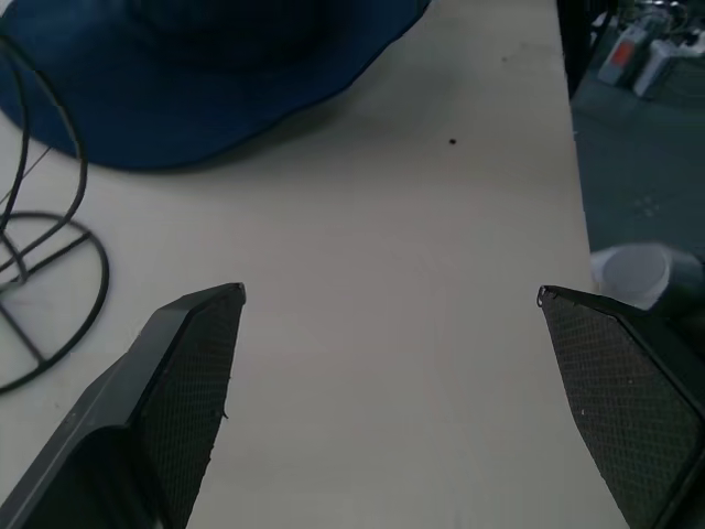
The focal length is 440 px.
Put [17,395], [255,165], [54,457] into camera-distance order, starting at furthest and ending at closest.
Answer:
[255,165], [17,395], [54,457]

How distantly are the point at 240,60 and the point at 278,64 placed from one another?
0.101 feet

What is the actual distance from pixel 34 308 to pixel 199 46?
0.773 ft

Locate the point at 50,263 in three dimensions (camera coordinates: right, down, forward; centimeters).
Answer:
(-18.6, -0.1, 26.5)

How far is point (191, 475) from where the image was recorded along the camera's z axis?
71mm

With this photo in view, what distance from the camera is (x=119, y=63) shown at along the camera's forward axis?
0.352 m

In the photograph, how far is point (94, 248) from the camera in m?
0.271

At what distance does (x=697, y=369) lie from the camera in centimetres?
6.3

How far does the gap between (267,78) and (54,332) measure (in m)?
0.245

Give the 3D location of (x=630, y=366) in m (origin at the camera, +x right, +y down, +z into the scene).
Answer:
(0.046, 0.016, 0.070)

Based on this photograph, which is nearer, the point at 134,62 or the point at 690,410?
the point at 690,410

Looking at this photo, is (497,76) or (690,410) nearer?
(690,410)

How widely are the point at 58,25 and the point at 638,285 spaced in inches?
23.14

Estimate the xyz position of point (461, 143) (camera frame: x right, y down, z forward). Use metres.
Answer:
(0.085, -0.096, 0.339)

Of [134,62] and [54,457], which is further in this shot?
[134,62]

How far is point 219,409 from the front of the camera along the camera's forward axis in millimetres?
84

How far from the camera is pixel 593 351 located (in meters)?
0.081

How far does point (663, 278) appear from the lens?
41.8 cm

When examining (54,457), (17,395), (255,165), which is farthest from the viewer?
(255,165)

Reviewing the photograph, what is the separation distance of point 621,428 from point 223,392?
0.073 metres

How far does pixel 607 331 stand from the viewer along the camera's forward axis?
0.077m

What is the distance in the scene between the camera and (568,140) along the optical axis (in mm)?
352

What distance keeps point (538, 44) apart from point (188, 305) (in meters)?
0.478
